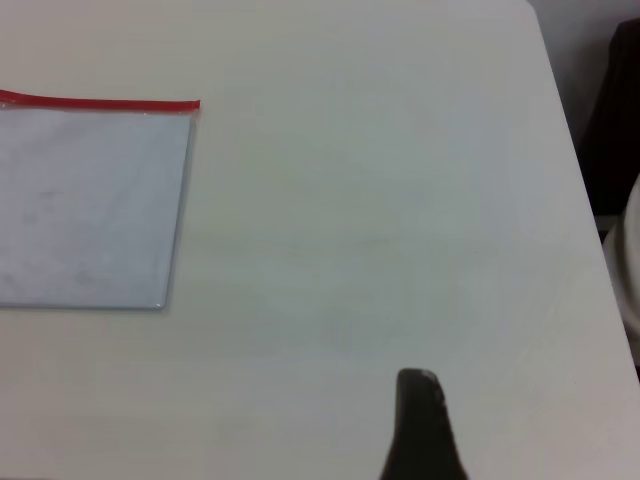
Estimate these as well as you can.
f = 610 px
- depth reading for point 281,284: 52.3 centimeters.
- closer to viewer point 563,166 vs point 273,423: Point 273,423.
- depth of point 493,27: 70.7 centimeters.
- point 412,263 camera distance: 53.8 centimeters.
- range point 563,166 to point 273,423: 37.5 centimeters.
